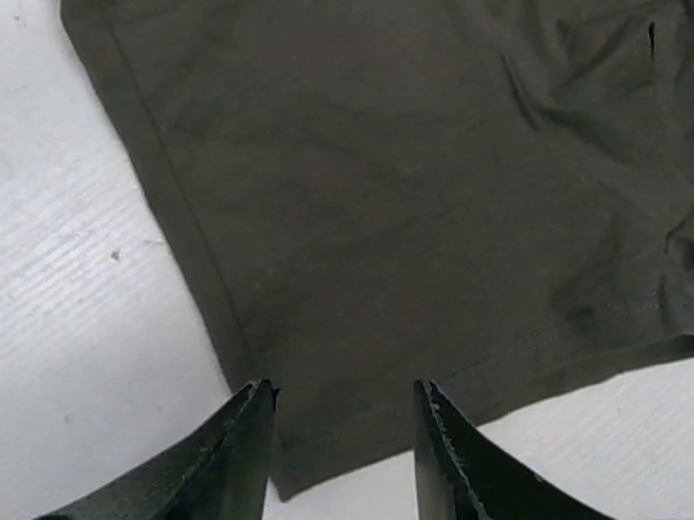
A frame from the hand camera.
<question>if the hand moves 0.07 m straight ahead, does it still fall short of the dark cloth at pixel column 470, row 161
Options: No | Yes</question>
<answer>Yes</answer>
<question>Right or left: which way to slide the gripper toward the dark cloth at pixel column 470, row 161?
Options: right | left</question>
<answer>right</answer>
